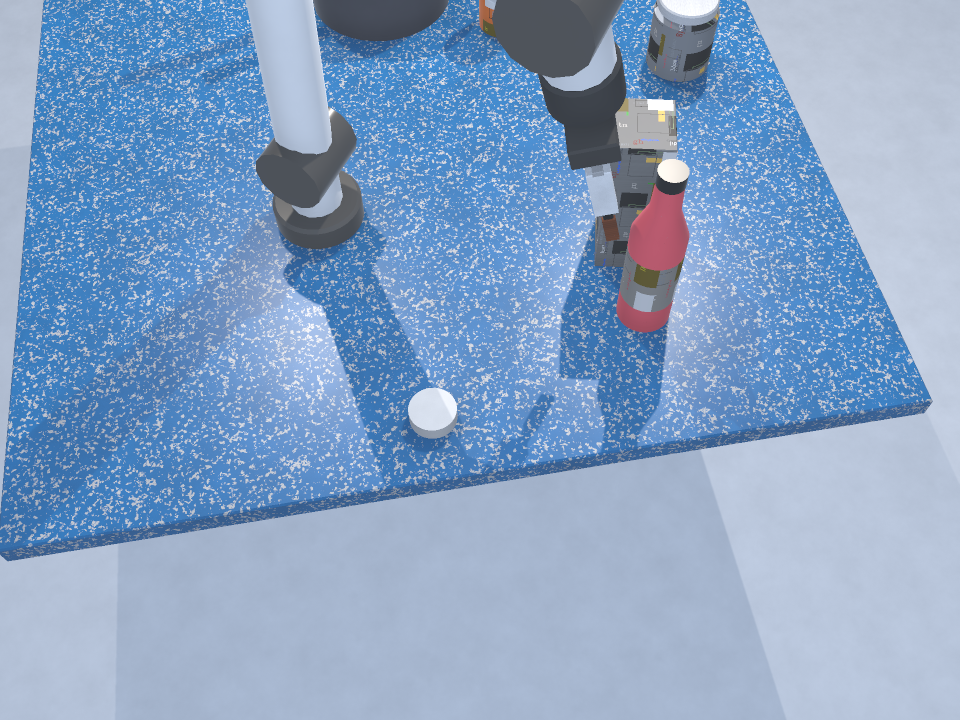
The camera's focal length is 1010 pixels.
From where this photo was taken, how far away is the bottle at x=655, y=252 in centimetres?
The distance from the camera to the bottle at x=655, y=252 is 101.5 cm.
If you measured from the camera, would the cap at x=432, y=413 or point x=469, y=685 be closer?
Weighing the cap at x=432, y=413 against point x=469, y=685 for camera distance, the nearer is the cap at x=432, y=413.
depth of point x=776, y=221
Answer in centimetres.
Along the camera's viewing axis, point x=776, y=221 is 121.5 cm out.
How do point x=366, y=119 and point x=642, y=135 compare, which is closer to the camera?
Comparing point x=366, y=119 and point x=642, y=135, the smaller distance from the camera belongs to point x=642, y=135.
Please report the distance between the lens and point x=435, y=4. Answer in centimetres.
The distance between the camera and point x=435, y=4 comes out to 138.6 cm.
